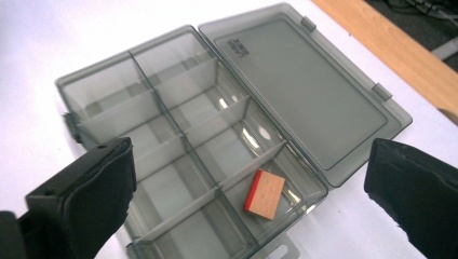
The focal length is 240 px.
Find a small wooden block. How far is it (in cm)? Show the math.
Pixel: (263, 199)
Edge pixels: (257, 214), (272, 173)
Span in pixels = sqrt((272 - 257)^2 + (214 - 173)^2) = 44 px
Real span ≈ 3.5 cm
Distance from the camera = focal length * real span / span in pixels = 240 * 3.5 / 44 = 19.1 cm
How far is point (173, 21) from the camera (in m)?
0.285
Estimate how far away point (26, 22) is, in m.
0.269
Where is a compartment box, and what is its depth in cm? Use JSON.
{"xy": [194, 92], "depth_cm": 23.3}
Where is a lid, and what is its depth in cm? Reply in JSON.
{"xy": [334, 110], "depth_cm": 23.8}
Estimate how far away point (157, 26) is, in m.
0.279
